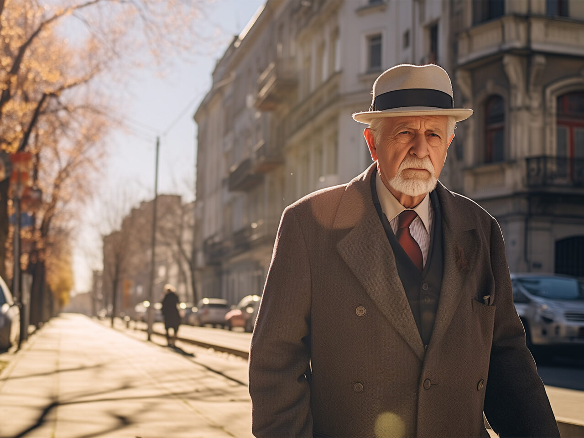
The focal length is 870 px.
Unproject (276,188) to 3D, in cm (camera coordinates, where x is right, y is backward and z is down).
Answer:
(-78, -4462, -158)

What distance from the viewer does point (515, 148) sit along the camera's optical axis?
81.7ft

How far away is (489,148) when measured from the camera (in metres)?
26.0

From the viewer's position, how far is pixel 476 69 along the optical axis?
26306 mm

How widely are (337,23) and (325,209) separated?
31.0 m

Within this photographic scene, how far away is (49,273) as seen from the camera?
69.3 metres

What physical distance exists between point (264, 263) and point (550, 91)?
2286 cm

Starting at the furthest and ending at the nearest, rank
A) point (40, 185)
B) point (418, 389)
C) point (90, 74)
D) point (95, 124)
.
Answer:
point (40, 185) → point (95, 124) → point (90, 74) → point (418, 389)

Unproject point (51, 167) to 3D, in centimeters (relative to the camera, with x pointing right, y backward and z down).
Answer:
(-970, -3479, -209)

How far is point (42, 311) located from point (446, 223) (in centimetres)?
4597

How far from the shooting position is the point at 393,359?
2.62m

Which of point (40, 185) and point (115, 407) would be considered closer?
point (115, 407)

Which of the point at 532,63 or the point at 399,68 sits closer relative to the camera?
the point at 399,68

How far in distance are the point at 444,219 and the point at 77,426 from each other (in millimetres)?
5467

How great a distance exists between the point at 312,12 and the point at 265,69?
35.1ft

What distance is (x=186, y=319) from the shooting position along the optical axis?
52.8 meters

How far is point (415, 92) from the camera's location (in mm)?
2829

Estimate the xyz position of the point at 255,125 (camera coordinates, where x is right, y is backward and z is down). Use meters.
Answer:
(-2.07, -49.71, -5.33)

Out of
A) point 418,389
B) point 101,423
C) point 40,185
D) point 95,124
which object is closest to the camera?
point 418,389

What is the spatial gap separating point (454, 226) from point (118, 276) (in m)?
77.4

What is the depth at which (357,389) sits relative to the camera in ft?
8.60

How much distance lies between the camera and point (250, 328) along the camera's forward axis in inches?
1332

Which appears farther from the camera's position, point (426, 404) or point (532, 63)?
point (532, 63)
